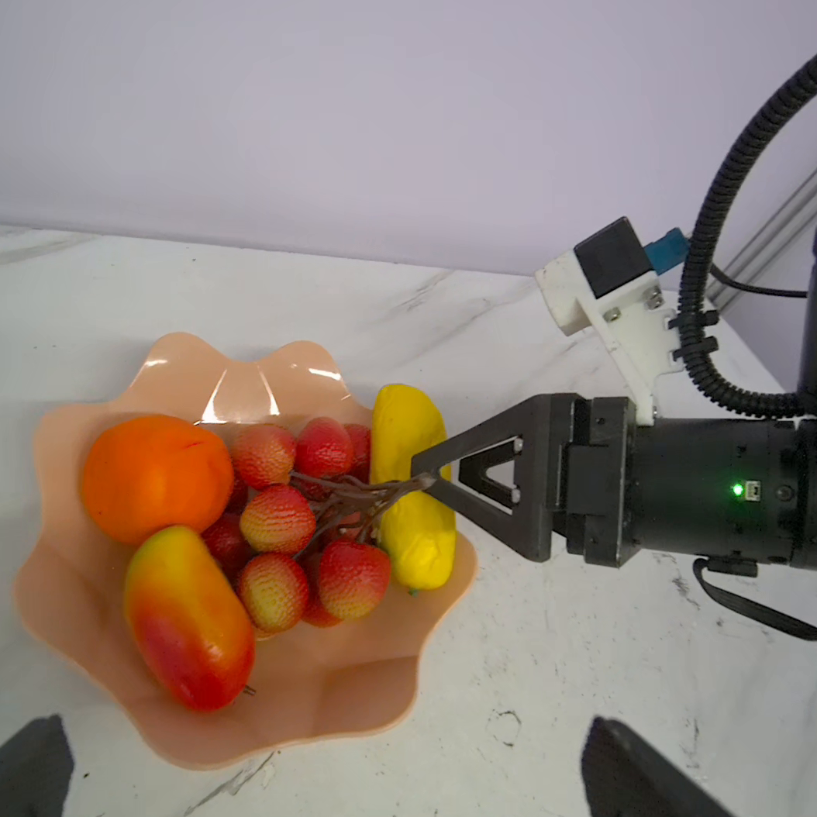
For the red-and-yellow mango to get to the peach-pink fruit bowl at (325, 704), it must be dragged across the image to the right.
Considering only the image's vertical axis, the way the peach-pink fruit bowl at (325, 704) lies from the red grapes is down.
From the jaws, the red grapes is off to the left as seen in the photo.
